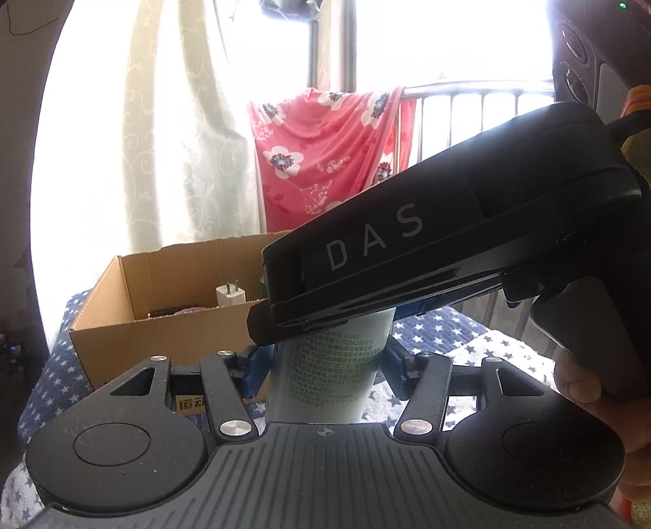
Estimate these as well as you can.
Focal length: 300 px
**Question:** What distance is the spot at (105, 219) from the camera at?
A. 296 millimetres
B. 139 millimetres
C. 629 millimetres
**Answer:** C

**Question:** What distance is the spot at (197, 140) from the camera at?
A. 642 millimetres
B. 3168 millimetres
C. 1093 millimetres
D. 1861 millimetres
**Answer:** C

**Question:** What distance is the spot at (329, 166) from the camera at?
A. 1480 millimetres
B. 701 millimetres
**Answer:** A

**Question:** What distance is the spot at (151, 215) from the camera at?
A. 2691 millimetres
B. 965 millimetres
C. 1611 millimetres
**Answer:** B

